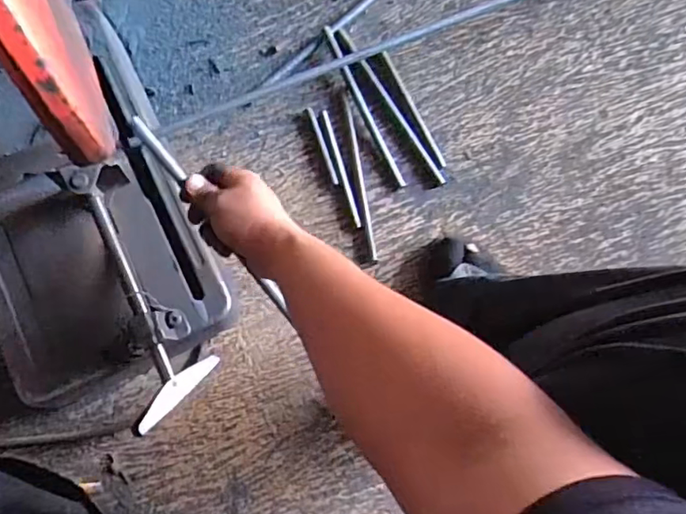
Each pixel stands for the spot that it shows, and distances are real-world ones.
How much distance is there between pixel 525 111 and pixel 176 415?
603 millimetres

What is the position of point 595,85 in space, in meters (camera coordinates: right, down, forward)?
(0.340, -0.235, 0.786)

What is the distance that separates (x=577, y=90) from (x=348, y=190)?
347 millimetres

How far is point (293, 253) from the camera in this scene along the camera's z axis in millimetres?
411

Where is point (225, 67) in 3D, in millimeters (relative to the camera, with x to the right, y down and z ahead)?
(-161, -258, 732)

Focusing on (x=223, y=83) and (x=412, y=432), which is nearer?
(x=412, y=432)

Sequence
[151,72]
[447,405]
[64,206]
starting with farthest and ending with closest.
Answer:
[151,72] > [64,206] > [447,405]

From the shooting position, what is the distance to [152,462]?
626 millimetres

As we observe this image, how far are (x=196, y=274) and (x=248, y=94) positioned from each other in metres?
0.271

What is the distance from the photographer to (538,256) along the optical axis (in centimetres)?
73.1

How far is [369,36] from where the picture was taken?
76.0 cm

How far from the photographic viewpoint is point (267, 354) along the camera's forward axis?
66.7 cm

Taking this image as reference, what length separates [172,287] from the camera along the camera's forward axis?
60.0 cm

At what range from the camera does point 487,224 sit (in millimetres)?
735

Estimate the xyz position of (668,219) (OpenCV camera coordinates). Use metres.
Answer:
(0.419, -0.049, 0.760)

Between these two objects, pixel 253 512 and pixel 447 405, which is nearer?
pixel 447 405

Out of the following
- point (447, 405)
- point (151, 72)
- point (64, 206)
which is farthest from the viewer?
point (151, 72)

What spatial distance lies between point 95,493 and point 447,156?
60.1 centimetres

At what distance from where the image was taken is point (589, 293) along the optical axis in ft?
1.268

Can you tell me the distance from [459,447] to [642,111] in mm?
686

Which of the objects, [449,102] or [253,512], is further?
[449,102]

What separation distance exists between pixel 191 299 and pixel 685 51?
756 mm

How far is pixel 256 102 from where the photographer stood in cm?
72.7
